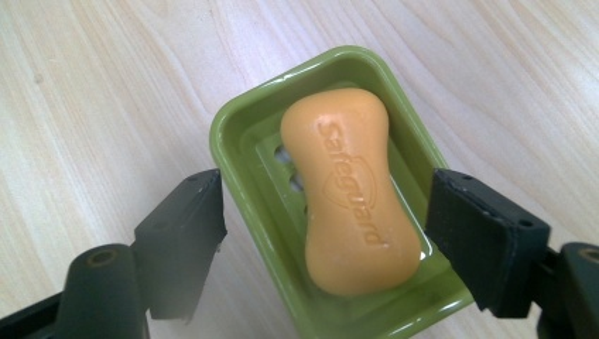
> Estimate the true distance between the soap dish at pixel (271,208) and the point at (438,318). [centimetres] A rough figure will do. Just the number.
9
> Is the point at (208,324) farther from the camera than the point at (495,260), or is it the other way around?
point at (208,324)
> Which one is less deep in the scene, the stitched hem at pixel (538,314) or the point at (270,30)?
can't see any stitched hem
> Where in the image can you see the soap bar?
(349,191)
